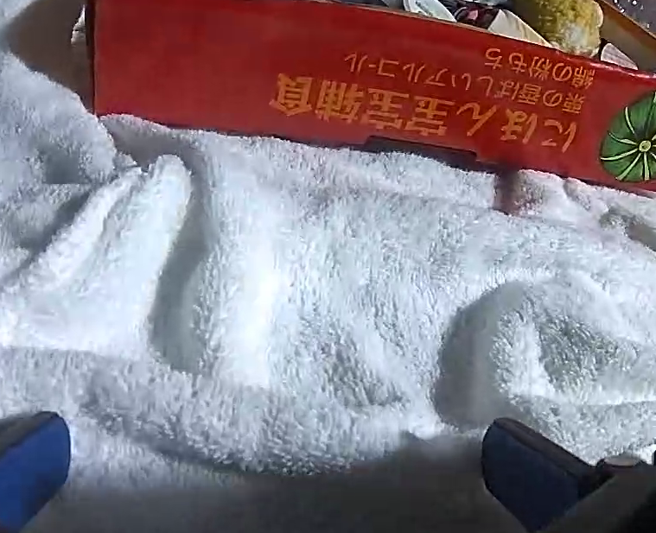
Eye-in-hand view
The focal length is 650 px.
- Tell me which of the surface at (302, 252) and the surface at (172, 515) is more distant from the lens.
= surface at (302, 252)
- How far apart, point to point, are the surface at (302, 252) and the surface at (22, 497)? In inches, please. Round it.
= 5
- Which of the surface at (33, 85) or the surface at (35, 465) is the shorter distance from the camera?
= surface at (35, 465)
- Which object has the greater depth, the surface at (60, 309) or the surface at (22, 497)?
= surface at (60, 309)
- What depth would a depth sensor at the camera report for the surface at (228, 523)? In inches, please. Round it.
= 5
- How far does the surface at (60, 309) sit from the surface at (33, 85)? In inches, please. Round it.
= 6
